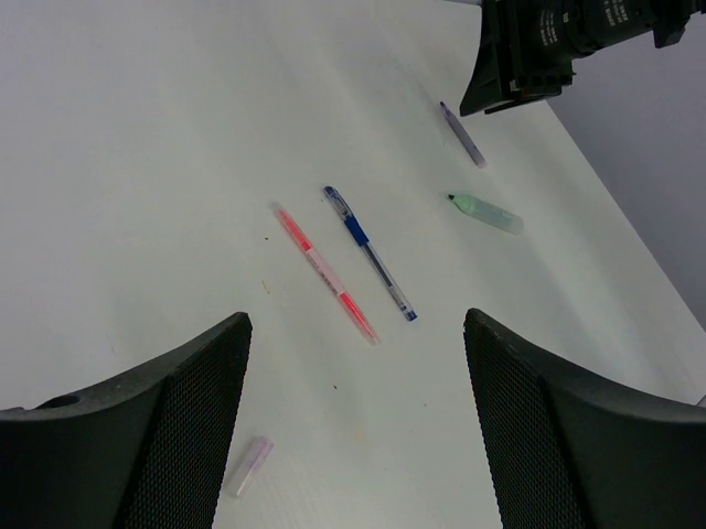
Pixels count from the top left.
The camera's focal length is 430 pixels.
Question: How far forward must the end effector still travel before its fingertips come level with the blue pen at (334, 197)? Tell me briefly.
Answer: Around 23.8 centimetres forward.

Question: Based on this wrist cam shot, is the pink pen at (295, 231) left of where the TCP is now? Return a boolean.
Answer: true

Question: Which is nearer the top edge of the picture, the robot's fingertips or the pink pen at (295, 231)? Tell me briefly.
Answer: The pink pen at (295, 231) is nearer the top of the picture than the robot's fingertips.

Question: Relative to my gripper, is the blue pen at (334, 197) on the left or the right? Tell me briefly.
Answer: My answer: left.

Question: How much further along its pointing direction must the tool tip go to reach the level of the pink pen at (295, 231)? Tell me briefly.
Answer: Still 18.6 centimetres.

